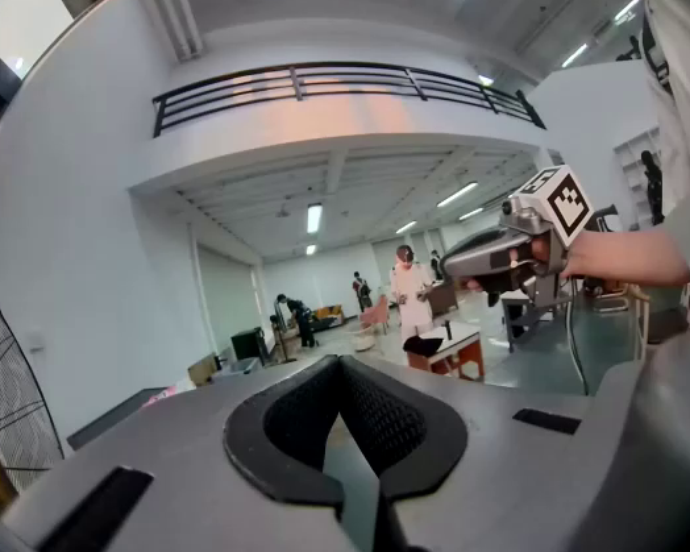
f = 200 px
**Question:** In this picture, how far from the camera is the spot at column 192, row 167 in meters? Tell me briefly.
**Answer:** Roughly 1.26 m.

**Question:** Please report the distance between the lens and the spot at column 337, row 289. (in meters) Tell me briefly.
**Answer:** About 5.39 m from the camera.

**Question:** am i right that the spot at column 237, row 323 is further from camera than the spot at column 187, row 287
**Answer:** Yes

